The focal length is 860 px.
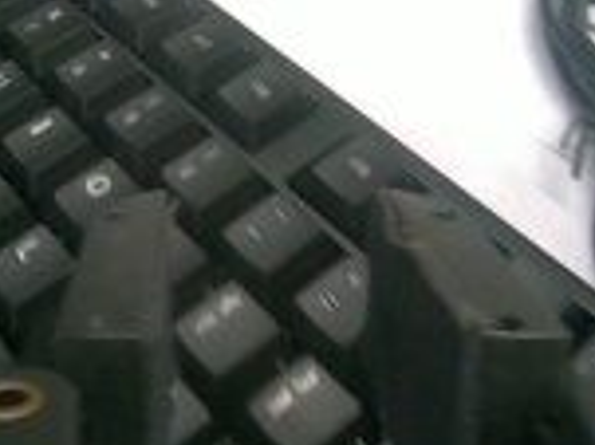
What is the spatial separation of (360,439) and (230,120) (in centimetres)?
7.1

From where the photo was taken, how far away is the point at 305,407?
0.444 feet

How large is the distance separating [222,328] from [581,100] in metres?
0.113

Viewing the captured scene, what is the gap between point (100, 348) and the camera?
7.3 centimetres

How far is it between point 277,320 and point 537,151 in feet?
0.281

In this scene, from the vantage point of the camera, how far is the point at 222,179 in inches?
6.37

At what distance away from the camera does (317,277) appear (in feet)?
0.499

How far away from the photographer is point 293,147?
17.2 centimetres

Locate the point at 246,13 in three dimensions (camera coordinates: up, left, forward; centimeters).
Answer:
(5.5, 1.4, 22.6)

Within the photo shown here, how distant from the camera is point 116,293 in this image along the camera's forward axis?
0.080 metres

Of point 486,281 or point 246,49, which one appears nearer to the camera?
point 486,281

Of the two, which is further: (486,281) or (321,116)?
(321,116)

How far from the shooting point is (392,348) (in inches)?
3.81

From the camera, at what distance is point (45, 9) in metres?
0.190

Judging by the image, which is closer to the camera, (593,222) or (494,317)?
(494,317)

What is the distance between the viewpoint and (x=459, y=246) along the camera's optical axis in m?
0.091

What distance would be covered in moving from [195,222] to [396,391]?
0.072m

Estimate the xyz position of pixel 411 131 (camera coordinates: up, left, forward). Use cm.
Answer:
(2.1, -2.6, 20.4)

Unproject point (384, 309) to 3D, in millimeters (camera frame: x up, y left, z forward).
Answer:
(-10, -10, 100)

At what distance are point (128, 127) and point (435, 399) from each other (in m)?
0.105
